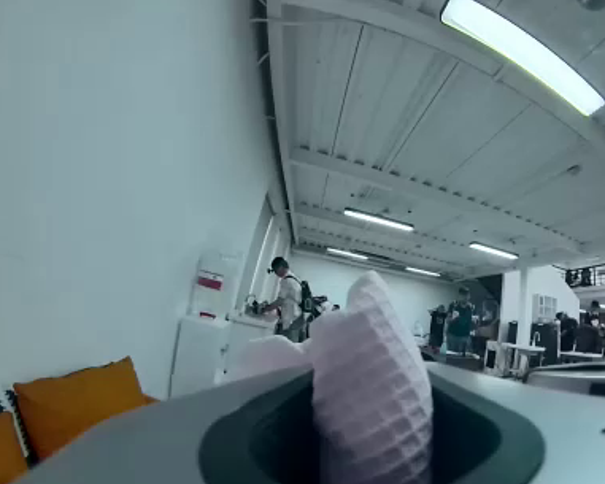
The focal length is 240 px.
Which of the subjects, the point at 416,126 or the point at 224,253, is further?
the point at 416,126

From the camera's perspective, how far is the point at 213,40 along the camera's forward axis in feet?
3.573

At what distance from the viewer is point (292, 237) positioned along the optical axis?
219.68 inches

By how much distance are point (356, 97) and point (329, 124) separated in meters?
0.506

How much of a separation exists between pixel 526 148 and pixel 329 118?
2081 millimetres

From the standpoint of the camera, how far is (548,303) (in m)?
3.700

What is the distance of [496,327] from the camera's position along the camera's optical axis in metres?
4.280

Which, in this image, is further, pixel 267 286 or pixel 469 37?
pixel 267 286

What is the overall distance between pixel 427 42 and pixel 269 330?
9.447 feet

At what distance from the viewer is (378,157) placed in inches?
106.82

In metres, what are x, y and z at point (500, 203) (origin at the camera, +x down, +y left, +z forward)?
(-0.577, -2.808, 2.665)

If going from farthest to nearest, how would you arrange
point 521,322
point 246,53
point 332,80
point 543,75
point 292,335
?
1. point 521,322
2. point 292,335
3. point 332,80
4. point 246,53
5. point 543,75

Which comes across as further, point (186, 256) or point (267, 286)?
point (267, 286)

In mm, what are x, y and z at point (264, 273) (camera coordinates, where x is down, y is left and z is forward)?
(610, 744, 4718)

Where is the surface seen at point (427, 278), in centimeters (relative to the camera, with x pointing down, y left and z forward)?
(93.0, -307.8, 535.4)

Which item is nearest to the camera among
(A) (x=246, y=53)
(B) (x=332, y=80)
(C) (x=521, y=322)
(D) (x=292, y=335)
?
(A) (x=246, y=53)

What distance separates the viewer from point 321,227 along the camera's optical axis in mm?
5334

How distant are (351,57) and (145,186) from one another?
5.511 ft

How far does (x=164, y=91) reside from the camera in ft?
3.072

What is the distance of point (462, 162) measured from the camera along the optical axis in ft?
7.349

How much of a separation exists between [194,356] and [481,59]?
8.684 feet

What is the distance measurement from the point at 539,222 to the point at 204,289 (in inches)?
181.05

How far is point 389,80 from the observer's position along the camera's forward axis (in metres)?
1.663
